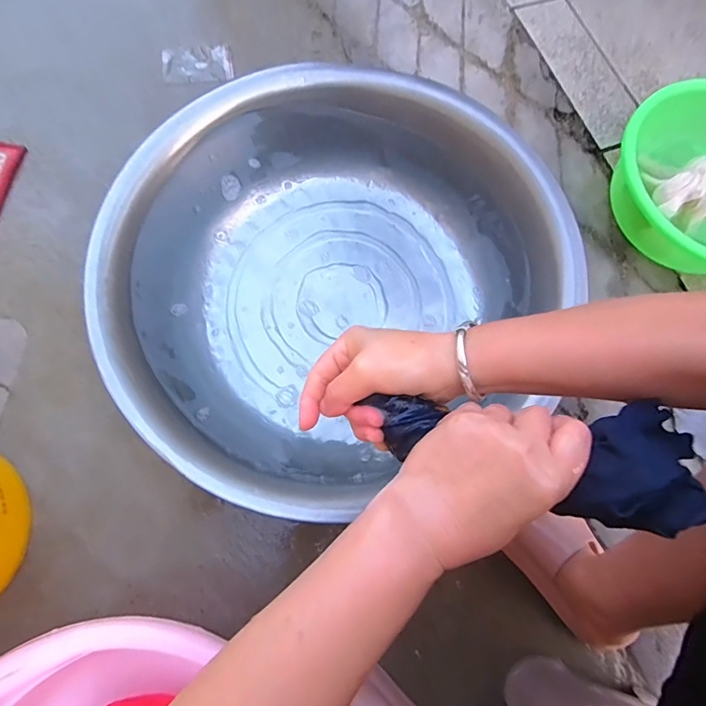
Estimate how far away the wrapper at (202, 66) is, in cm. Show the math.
Edge pixels: (161, 66), (233, 62)
Actual size ≈ 12.6 cm
Size in the image = √((233 − 161)² + (66 − 62)²) = 72 px
Focal length ≈ 420 px
Distance = focal length × actual size ÷ size in the image = 420 × 12.6 ÷ 72 = 73.5 cm
